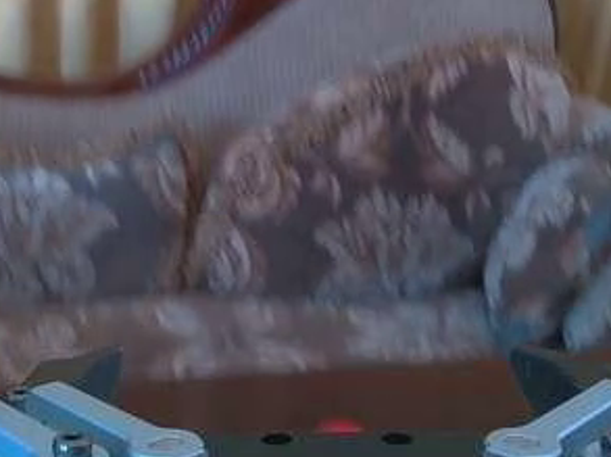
- I'm checking: the spot at (305, 178) further than 3m from the camera?
= No.
- How far off is the spot at (249, 145) from whoever took this picture? Answer in metres.
= 1.45
- Find the depth of the spot at (564, 40). Answer in metres.
= 2.52
- Checking: how far is the spot at (347, 88) from the spot at (130, 332)? Answer in metres.
= 0.57
- Find which of the spot at (130, 332) and the spot at (278, 44) lies farther from the camera.
= spot at (278, 44)
